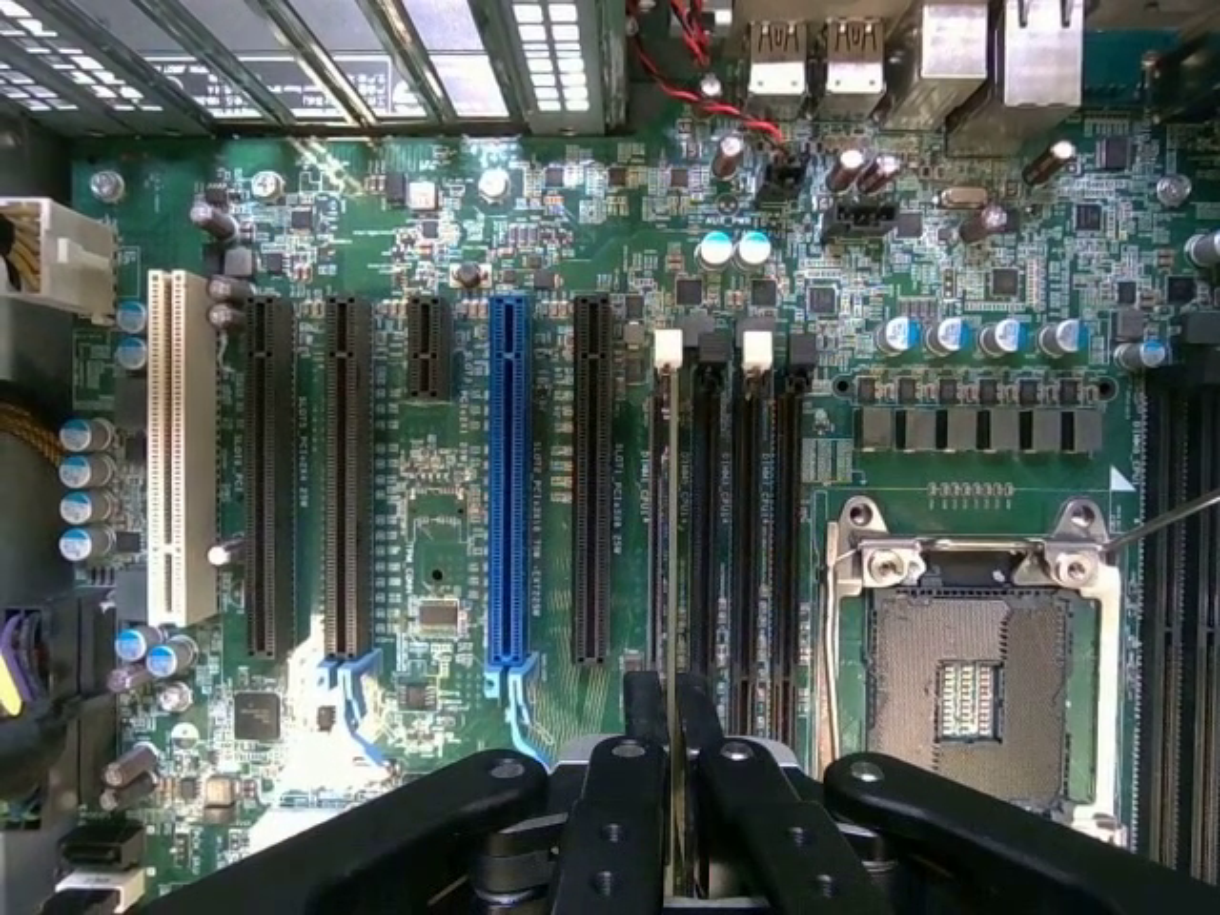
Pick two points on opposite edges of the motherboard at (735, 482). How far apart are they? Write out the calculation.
Real size ≈ 26.6 cm
Opposite edges: (102, 514), (1143, 462)
Size in pixels = √((1143 - 102)² + (514 - 462)²) = 1042 px
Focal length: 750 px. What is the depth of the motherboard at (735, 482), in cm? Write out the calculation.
Depth = focal length × real size / size in pixels = 750 × 26.6 / 1042 = 19.1 cm
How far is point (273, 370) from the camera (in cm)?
18.6
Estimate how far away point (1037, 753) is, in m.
0.19
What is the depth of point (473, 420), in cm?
19.2
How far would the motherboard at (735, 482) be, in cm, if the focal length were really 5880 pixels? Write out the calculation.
Depth = focal length × real size / size in pixels = 5880 × 26.6 / 1042 = 150.1 cm
